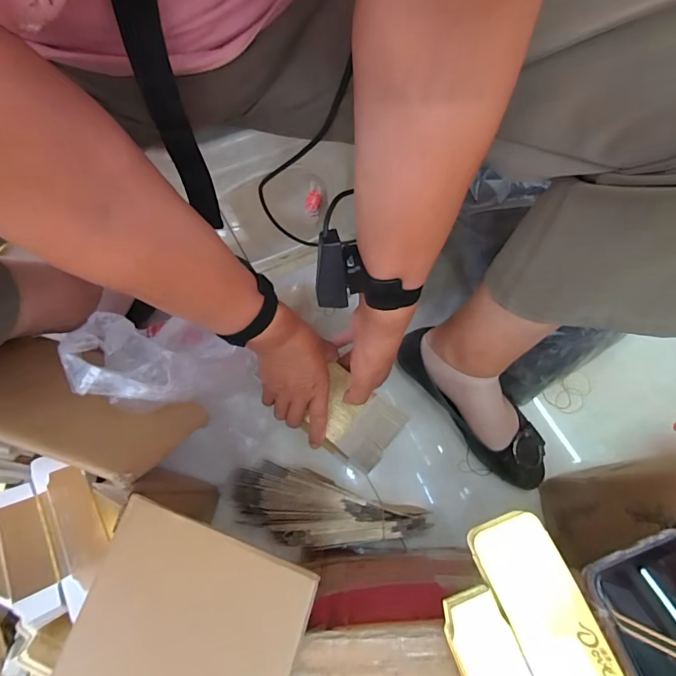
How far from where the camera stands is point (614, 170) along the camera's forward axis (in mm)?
289

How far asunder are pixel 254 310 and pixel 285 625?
243 millimetres

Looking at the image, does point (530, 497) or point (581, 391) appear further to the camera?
point (581, 391)

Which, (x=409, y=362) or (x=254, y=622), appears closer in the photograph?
(x=254, y=622)

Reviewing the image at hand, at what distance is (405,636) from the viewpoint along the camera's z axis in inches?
9.88

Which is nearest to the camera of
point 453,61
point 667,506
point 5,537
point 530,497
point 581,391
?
point 453,61

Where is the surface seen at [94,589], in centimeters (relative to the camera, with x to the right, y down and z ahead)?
(-17.3, 17.9, 29.5)

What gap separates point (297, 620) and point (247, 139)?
1.380ft

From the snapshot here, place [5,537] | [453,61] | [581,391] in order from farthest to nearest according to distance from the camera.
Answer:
1. [581,391]
2. [5,537]
3. [453,61]

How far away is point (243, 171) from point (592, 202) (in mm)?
330

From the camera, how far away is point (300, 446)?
603 mm

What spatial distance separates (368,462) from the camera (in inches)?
19.89

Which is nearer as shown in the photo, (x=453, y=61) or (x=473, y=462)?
(x=453, y=61)

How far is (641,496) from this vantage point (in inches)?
15.25

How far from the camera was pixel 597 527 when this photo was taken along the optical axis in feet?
1.404

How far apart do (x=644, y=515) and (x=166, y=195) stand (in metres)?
0.478

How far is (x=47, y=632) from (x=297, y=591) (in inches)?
11.83

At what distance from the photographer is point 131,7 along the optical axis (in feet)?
0.731

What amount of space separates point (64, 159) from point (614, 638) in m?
0.396

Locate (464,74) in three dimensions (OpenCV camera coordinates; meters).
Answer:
(0.068, -0.141, 0.222)

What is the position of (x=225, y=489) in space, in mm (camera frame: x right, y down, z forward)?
(-153, 206, 564)

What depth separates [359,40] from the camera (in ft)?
0.774

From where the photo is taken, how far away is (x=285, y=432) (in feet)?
1.991
